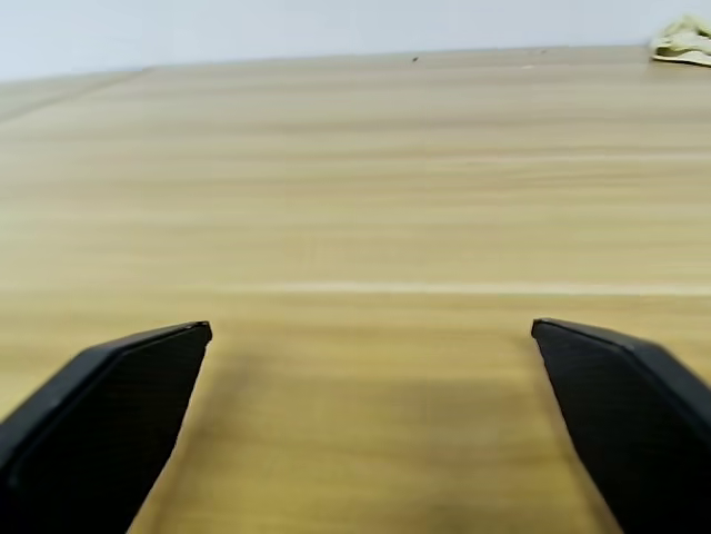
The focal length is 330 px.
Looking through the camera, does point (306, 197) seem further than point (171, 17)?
No

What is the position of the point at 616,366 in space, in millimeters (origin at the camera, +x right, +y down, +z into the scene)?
(51, 15, 67)

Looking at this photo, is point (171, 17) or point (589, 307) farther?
point (171, 17)

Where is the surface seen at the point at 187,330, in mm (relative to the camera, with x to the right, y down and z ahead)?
(-45, 11, 87)

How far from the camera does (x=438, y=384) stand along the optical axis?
10.3 cm

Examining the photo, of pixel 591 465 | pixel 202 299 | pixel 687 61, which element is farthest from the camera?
pixel 687 61

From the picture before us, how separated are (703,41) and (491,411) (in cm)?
61.4

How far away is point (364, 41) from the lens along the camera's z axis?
508mm

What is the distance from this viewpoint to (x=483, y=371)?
4.12 inches

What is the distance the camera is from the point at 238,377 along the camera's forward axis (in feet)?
0.357

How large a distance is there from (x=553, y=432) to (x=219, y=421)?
0.307 feet

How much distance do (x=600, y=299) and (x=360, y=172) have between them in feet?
0.486

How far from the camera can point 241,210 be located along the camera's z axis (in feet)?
0.614

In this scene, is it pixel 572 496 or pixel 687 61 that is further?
pixel 687 61

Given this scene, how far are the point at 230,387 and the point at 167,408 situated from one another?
0.029 metres

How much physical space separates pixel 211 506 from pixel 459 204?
0.545 feet

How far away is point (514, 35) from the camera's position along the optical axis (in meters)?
0.489

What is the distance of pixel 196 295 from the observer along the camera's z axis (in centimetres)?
13.8

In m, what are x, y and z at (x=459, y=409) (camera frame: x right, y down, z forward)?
(0.029, 0.035, 0.097)

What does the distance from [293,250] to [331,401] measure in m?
0.079

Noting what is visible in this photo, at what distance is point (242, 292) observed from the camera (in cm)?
13.8

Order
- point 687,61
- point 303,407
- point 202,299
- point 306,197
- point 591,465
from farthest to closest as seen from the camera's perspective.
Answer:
point 687,61 → point 306,197 → point 202,299 → point 303,407 → point 591,465

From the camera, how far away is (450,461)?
88mm
